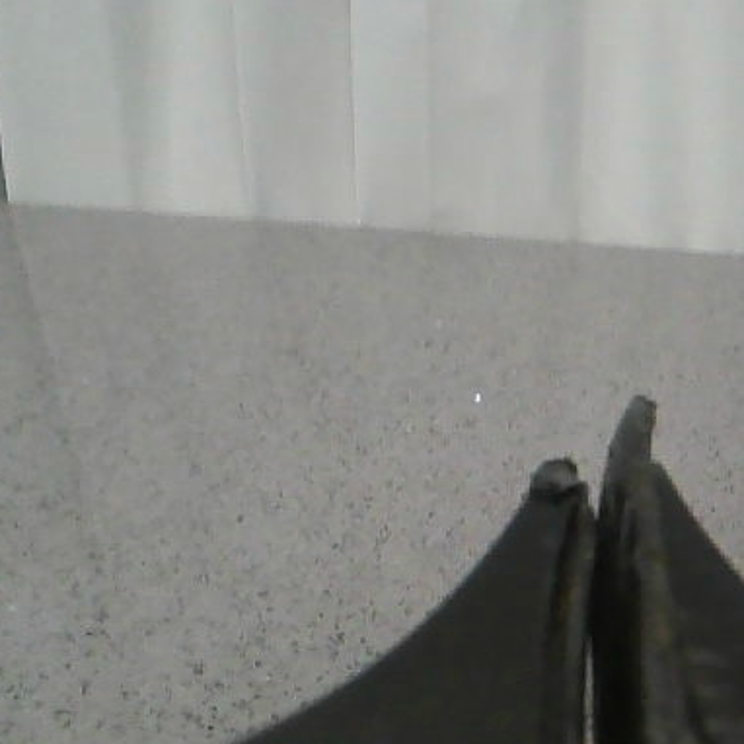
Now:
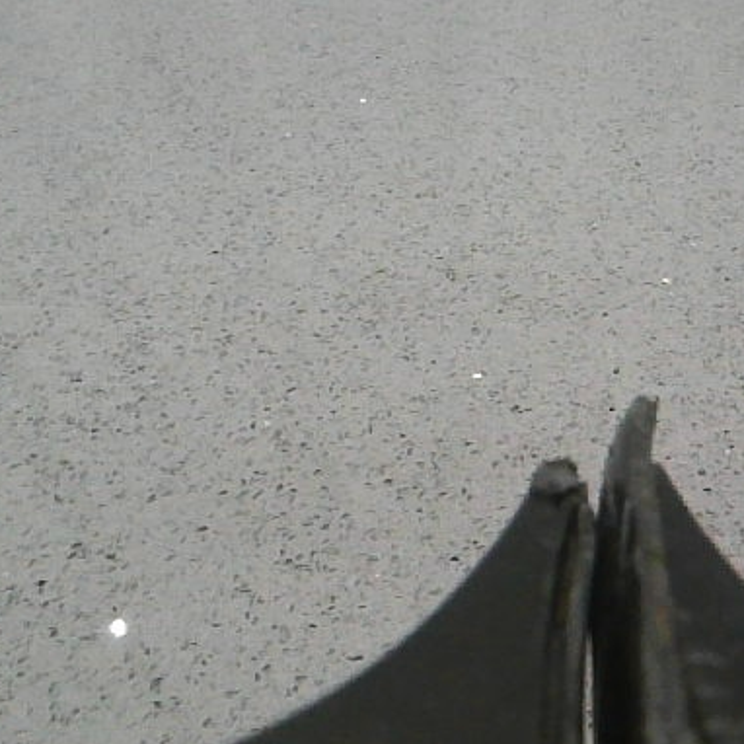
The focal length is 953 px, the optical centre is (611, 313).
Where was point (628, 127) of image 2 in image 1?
[719, 436]
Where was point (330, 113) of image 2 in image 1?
[446, 410]
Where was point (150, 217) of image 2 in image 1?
[279, 506]
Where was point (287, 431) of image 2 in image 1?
out of view
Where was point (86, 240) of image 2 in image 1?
[220, 526]
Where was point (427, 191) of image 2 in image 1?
hidden
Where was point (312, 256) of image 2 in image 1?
[421, 553]
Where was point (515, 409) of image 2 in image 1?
hidden
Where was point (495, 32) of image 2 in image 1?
[599, 336]
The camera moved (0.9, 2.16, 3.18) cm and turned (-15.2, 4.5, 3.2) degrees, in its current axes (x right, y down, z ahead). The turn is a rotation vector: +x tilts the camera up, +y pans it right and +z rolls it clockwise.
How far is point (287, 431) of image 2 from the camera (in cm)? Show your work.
In image 1: out of view, so can't triangulate
Depth by eye ~ 32.0 cm
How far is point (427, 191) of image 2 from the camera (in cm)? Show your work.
In image 1: hidden, so can't triangulate
Depth by eye ~ 44.2 cm
